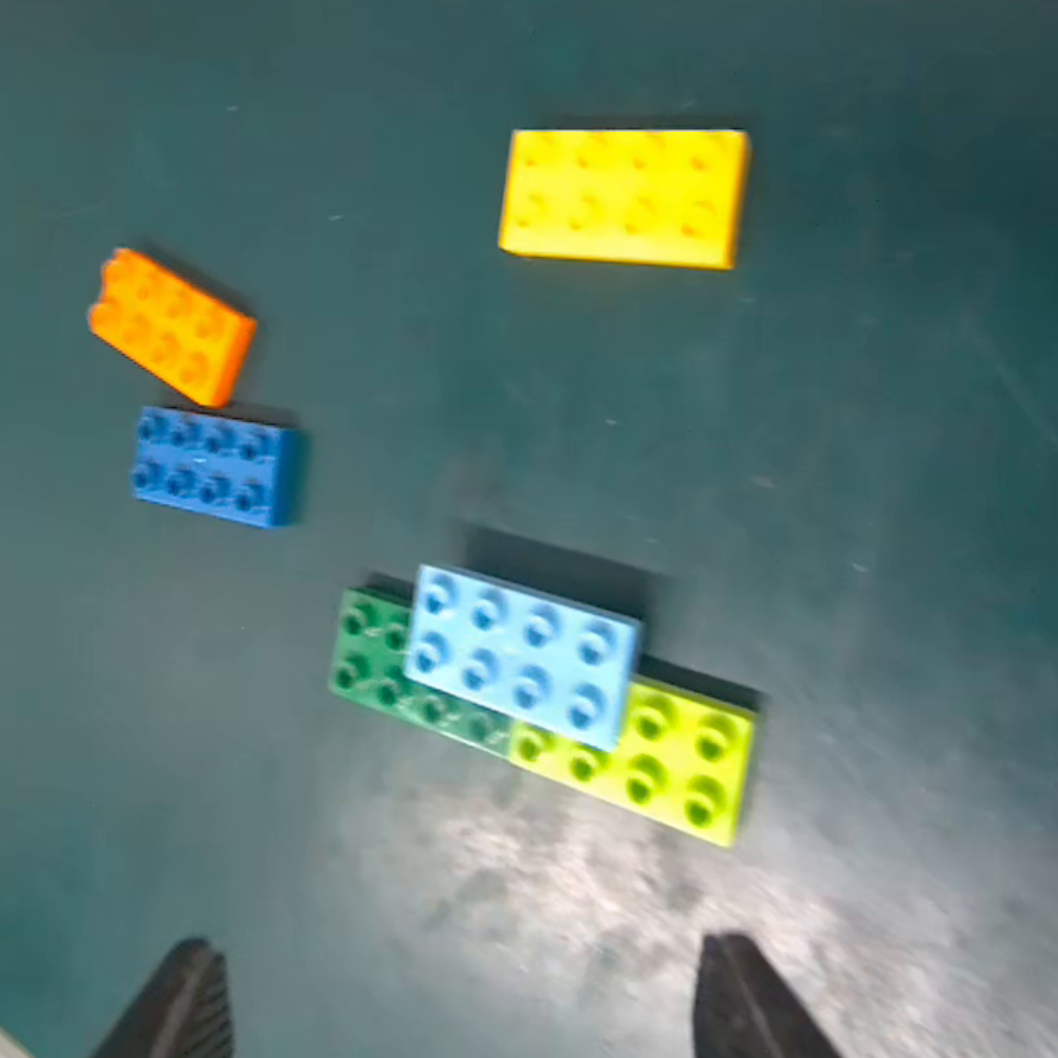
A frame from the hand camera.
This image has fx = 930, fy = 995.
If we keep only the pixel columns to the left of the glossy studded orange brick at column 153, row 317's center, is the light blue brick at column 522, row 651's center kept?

No.

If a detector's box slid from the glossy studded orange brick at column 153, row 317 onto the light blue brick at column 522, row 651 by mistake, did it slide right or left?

Right.

